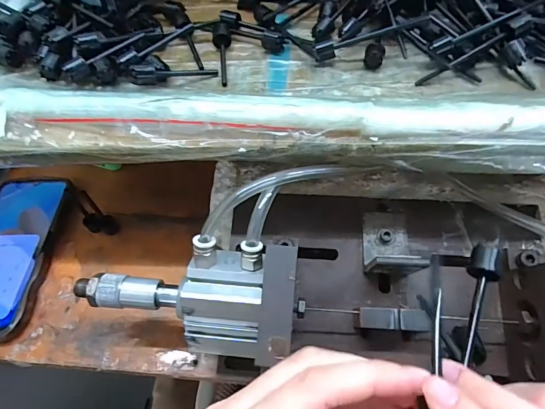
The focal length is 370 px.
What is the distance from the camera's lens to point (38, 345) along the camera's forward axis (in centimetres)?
30.8

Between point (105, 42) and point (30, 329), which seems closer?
point (105, 42)

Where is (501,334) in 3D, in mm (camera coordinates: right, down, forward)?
(168, 95, 269)

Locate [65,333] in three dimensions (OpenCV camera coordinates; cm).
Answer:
(-17.5, 10.9, 31.3)

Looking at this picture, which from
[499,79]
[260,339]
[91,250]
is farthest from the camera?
[91,250]

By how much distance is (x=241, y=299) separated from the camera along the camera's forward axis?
0.736ft

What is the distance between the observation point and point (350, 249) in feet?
0.966

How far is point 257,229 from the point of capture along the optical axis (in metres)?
0.239

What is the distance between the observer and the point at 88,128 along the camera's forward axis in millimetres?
255

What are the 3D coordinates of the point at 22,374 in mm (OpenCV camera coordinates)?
(-479, 325, 710)

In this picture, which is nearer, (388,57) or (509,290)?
(509,290)

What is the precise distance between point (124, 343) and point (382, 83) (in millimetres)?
291

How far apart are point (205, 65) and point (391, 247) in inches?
8.12

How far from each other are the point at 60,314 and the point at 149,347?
8.8cm

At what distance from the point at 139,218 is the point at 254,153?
17.7cm

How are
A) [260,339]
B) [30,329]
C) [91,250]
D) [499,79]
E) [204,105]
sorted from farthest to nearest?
1. [91,250]
2. [30,329]
3. [499,79]
4. [204,105]
5. [260,339]

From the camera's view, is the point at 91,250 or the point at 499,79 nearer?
the point at 499,79

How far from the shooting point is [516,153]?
0.764ft

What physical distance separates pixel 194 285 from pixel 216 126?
104 millimetres

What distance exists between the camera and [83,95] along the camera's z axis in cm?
25.6

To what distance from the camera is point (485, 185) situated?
1.060 ft

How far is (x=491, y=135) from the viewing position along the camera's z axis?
0.229 metres
